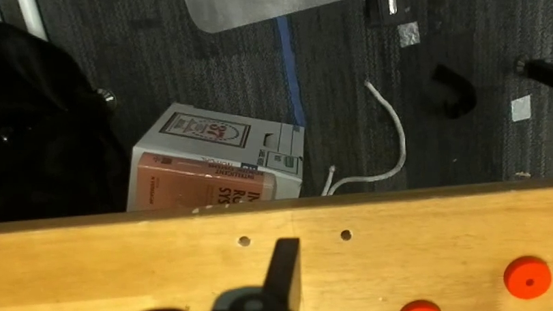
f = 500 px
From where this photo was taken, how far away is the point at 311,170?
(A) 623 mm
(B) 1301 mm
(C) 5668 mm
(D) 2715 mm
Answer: (B) 1301 mm
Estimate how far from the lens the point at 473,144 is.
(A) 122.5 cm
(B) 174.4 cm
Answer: (A) 122.5 cm
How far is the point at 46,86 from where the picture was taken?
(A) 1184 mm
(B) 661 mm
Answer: (A) 1184 mm
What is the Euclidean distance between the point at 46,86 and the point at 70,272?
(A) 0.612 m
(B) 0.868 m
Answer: (B) 0.868 m
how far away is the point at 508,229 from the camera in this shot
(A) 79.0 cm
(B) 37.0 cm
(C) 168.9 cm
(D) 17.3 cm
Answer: (B) 37.0 cm
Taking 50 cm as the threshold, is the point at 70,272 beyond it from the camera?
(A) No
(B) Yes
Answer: (A) No
